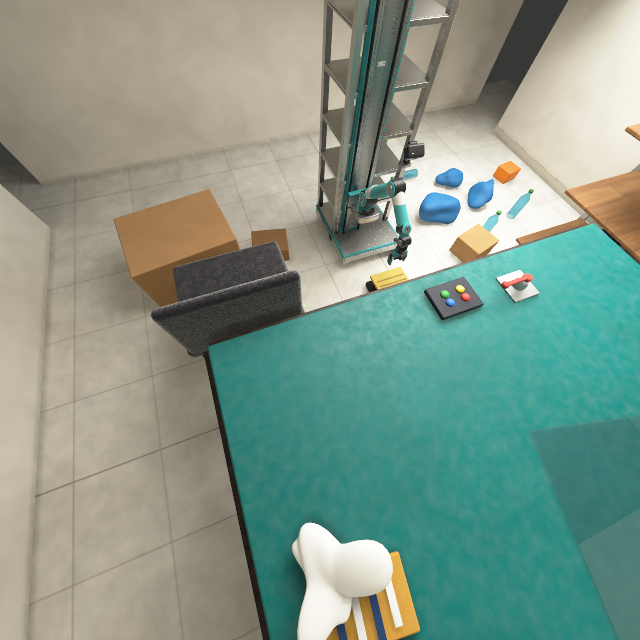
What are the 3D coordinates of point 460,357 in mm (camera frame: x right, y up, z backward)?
(644, -172, -1258)

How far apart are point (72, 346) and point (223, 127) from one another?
2.50 meters

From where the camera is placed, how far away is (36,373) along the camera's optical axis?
6.107 feet

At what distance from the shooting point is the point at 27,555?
145.7 centimetres

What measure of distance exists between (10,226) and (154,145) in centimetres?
144.7

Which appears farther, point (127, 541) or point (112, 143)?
point (112, 143)

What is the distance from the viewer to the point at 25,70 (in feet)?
6.79

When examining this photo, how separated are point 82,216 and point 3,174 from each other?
112.3 centimetres

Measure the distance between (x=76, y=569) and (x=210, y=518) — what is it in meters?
0.70

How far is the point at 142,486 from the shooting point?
1634 millimetres

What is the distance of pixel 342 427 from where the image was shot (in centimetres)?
110.7

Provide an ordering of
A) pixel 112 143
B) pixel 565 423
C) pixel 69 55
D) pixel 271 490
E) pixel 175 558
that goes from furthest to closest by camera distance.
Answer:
pixel 112 143
pixel 69 55
pixel 175 558
pixel 565 423
pixel 271 490

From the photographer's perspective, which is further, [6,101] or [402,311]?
[6,101]

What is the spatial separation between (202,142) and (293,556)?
353.9 cm

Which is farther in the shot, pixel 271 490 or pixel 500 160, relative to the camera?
pixel 500 160

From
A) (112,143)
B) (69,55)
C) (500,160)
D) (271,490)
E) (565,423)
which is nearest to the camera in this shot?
(271,490)

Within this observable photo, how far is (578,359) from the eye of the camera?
4.181 feet

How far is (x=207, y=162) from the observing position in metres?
2.96

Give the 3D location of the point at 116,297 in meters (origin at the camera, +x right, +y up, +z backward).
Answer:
(-1.626, 0.180, -2.193)

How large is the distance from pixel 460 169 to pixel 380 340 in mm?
2821

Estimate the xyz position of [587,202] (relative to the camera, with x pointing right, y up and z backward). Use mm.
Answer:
(1976, 868, -2027)

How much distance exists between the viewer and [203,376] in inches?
76.28

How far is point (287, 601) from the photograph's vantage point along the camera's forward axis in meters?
0.87
